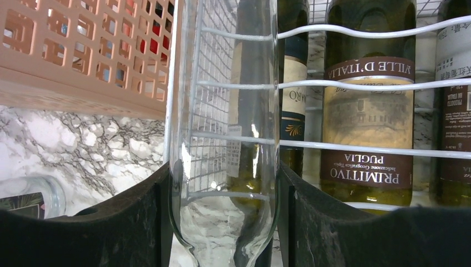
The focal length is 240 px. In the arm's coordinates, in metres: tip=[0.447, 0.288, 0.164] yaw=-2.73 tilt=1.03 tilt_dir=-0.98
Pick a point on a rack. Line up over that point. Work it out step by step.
Rack: at (208, 138)
Spot straight below the gripper: (228, 165)
Gap right in the picture: about 0.004 m
Gap up in the picture: about 0.011 m
Picture right, in the arm's axes = (cos(yaw), sin(yaw)) = (cos(-2.73), sin(-2.73)) = (-0.916, -0.400)
Picture up, in the arm's axes = (-sin(yaw), cos(yaw)) = (0.400, -0.916)
Move = gap right * picture right + gap up * picture up = 0.004 * (-0.916, -0.400) + 0.011 * (0.400, -0.916) = (0.001, -0.012) m
Target = tip + move = (0.447, 0.288) + (0.001, -0.012) = (0.448, 0.276) m
Distance to move = sqrt(0.001^2 + (-0.012)^2) = 0.012 m
Lined up before the move (within 0.02 m)? 0.012 < 0.02, so yes
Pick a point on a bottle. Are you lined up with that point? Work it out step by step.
Bottle: at (367, 117)
Spot straight below the gripper: (228, 165)
Gap right in the picture: about 0.093 m
Gap up in the picture: about 0.037 m
Picture right, in the arm's axes = (cos(yaw), sin(yaw)) = (cos(-2.73), sin(-2.73)) = (-0.916, -0.400)
Picture up, in the arm's axes = (-sin(yaw), cos(yaw)) = (0.400, -0.916)
Move = gap right * picture right + gap up * picture up = 0.093 * (-0.916, -0.400) + 0.037 * (0.400, -0.916) = (-0.070, -0.071) m
Target = tip + move = (0.447, 0.288) + (-0.070, -0.071) = (0.377, 0.217) m
Distance to move = sqrt((-0.070)^2 + (-0.071)^2) = 0.100 m
Lined up (within 0.02 m)? 0.100 >= 0.02, so no
